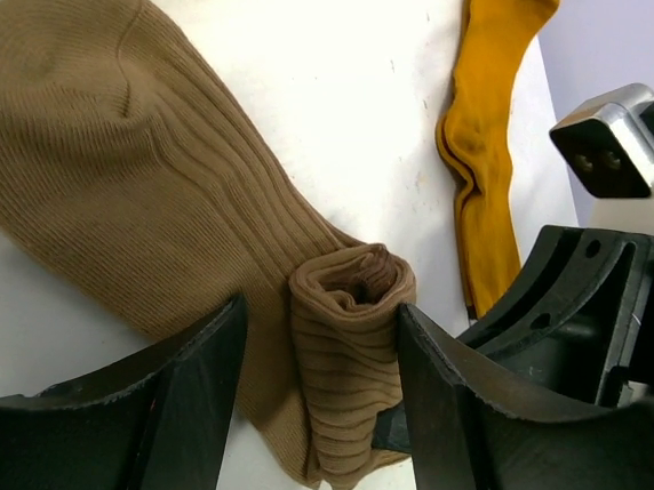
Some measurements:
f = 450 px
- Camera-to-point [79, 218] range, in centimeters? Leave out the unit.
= 11.6
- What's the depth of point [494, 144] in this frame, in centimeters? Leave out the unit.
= 31.8
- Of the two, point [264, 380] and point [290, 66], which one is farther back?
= point [290, 66]
